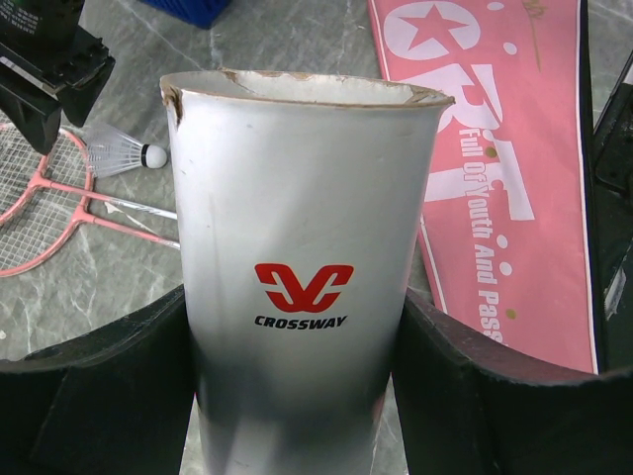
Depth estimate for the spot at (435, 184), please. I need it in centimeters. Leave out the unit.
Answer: 35.5
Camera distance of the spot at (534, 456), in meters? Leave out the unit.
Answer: 0.053
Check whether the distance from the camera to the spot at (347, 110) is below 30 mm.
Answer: no
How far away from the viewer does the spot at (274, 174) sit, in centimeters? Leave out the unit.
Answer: 7.4
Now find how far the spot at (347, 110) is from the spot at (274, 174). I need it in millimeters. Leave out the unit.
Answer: 18
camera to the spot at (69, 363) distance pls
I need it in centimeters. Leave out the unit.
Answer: 6.8
